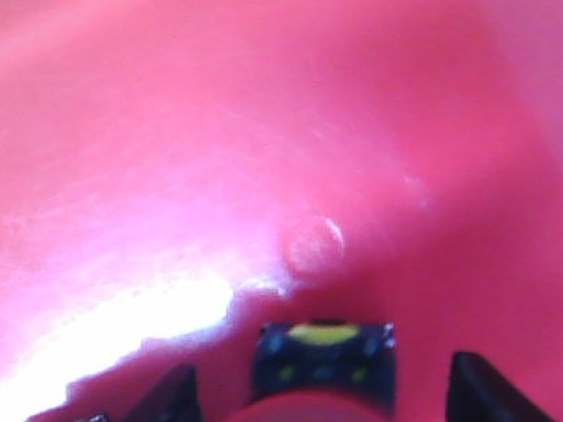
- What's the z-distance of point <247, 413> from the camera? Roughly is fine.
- 0.09 m
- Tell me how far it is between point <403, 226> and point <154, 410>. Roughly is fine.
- 0.09 m
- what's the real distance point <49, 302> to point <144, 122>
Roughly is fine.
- 0.05 m
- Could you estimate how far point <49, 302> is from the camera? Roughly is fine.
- 0.17 m
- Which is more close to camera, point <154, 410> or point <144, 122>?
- point <154, 410>
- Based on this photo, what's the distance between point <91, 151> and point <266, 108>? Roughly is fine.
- 0.04 m
